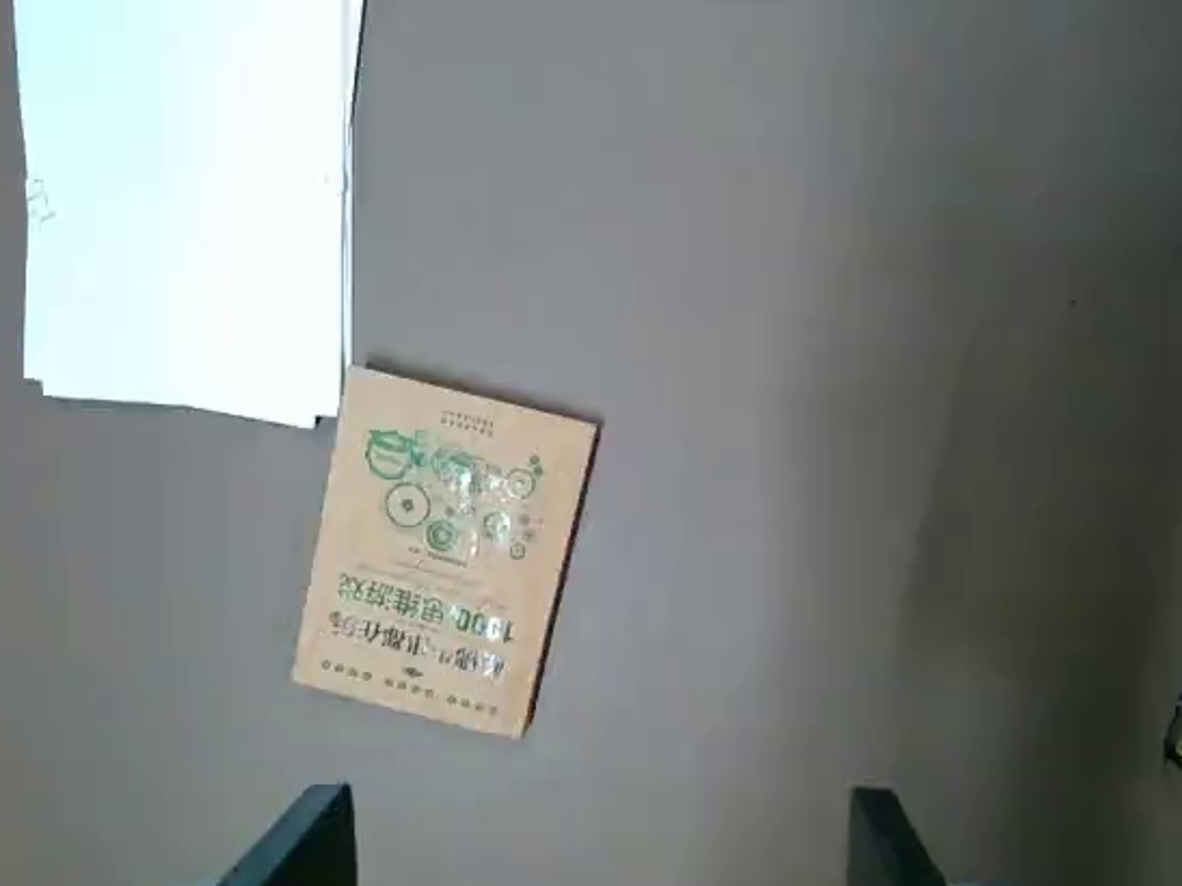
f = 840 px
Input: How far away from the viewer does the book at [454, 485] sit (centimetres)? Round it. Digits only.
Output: 57
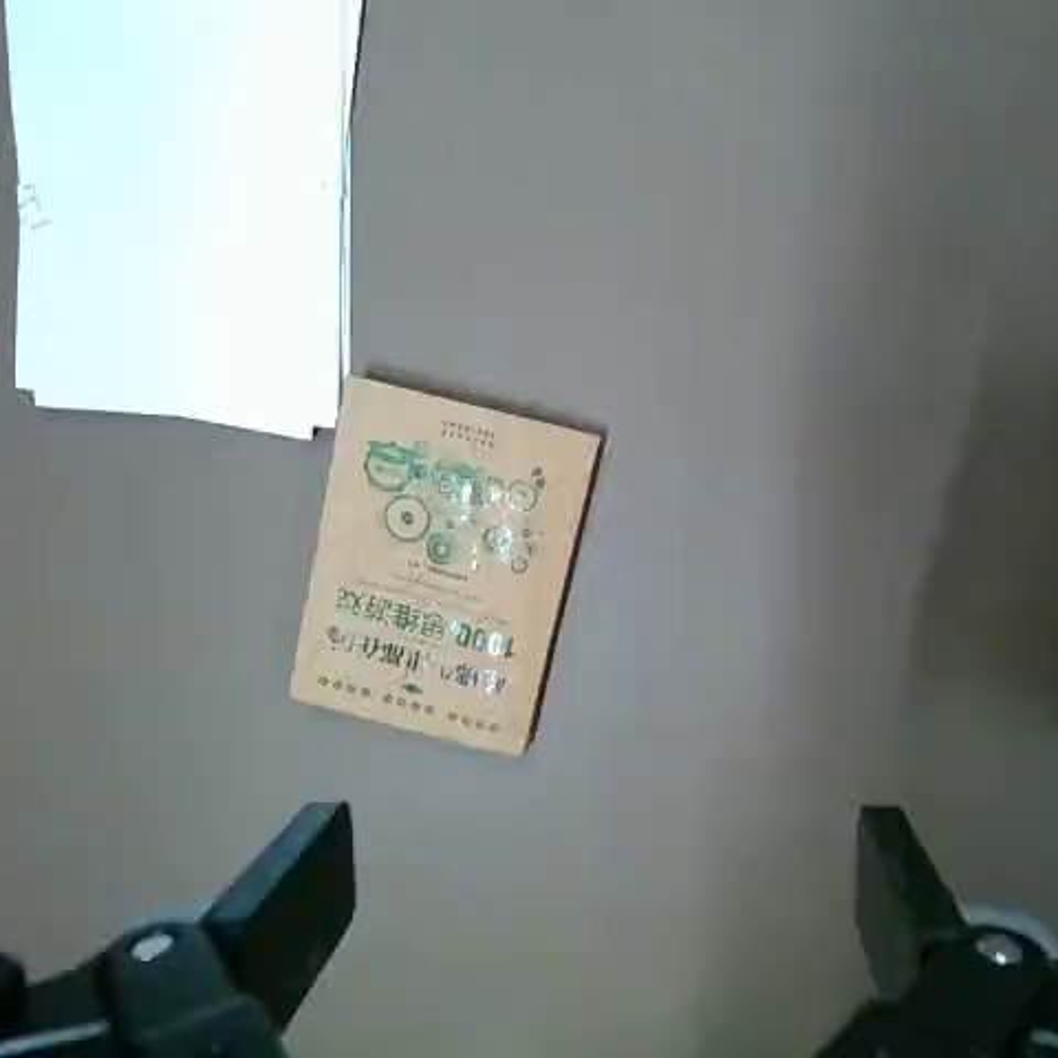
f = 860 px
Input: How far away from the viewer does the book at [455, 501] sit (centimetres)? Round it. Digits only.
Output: 57
